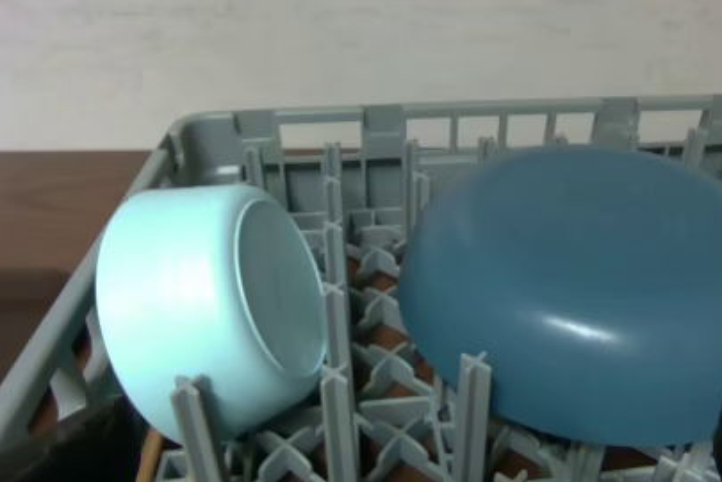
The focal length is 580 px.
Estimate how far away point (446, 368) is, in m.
0.251
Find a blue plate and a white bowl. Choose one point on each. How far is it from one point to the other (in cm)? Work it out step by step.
Blue plate: at (596, 270), depth ≈ 24.1 cm
White bowl: at (207, 279), depth ≈ 21.4 cm
Difference in the image plane ≈ 15.2 cm
Depth difference = 24.1 - 21.4 = 2.7 cm
Total distance = sqrt(difference in the image plane^2 + depth difference^2) = sqrt(15.2^2 + 2.7^2) = 15.4 cm
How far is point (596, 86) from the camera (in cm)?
59.5
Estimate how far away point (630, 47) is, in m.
0.576
